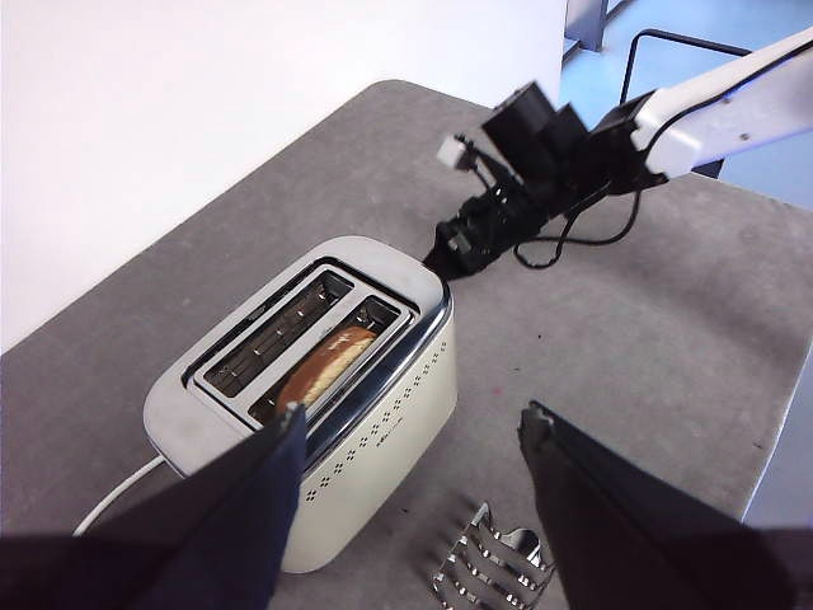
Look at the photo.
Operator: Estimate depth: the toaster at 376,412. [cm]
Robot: 43.6cm, roughly.
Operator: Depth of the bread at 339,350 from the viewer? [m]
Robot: It's roughly 0.457m from the lens.
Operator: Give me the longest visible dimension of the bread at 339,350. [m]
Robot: 0.091m or so.
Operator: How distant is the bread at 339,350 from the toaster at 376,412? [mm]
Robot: My estimate is 59mm.
